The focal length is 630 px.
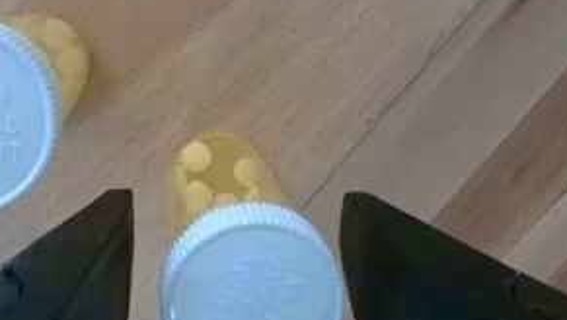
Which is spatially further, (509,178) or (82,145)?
(509,178)

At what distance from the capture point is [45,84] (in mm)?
76

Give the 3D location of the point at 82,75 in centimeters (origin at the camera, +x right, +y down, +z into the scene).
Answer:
(-4.3, -1.8, 13.1)

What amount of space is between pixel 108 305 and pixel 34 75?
1.24 inches

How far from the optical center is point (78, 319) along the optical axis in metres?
0.067

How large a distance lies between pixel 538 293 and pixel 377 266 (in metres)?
0.024

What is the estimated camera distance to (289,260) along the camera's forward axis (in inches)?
3.39

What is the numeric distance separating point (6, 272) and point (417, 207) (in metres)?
0.270

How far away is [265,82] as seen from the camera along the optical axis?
0.468ft

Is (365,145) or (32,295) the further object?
(365,145)

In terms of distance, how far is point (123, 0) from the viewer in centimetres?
13.2

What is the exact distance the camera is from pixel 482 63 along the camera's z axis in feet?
1.016

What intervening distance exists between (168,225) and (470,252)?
3.02 inches

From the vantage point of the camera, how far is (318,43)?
0.142m

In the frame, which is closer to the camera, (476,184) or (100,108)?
(100,108)

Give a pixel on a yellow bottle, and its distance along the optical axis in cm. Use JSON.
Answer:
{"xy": [234, 268], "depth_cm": 8.6}

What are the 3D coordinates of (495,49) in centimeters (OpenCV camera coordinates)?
(9.8, -5.2, 30.9)

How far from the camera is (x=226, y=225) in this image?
0.084m
